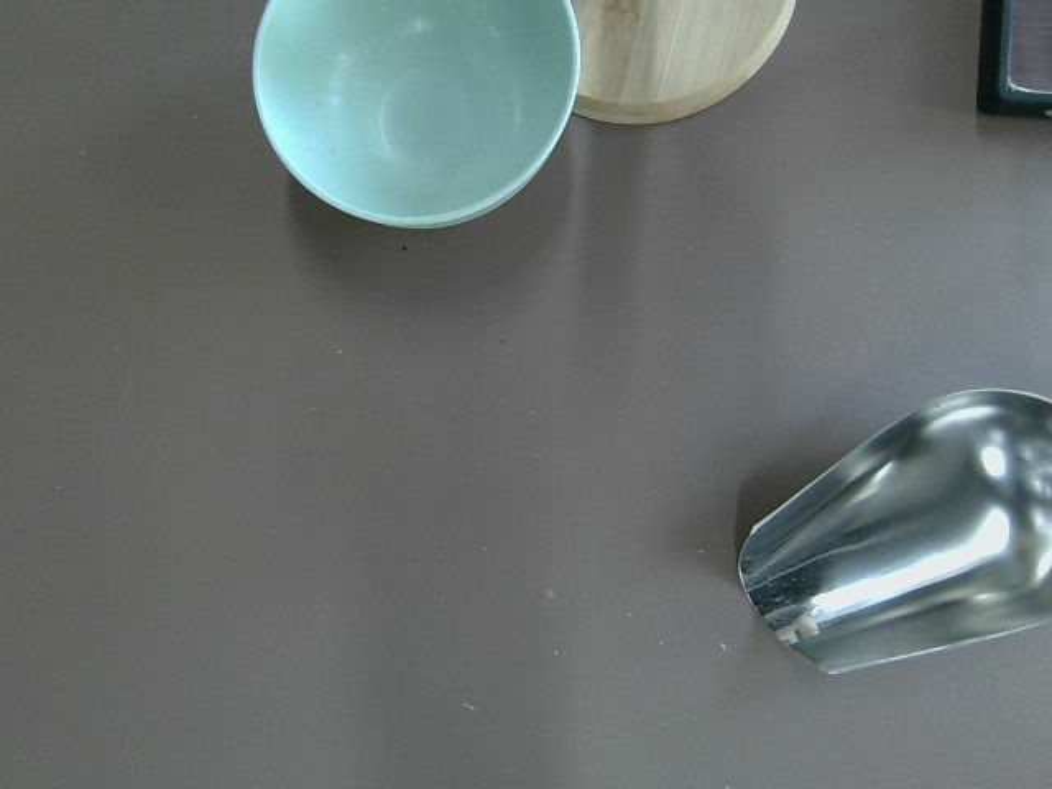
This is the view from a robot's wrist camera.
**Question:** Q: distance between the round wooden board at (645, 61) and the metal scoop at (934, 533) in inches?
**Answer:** About 9.7 inches, straight-line.

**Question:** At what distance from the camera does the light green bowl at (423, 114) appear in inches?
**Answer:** About 14.2 inches from the camera.

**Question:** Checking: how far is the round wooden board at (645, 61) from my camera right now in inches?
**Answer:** It's about 13.9 inches away.

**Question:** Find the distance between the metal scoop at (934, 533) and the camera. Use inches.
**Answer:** It's roughly 12.7 inches from the lens.

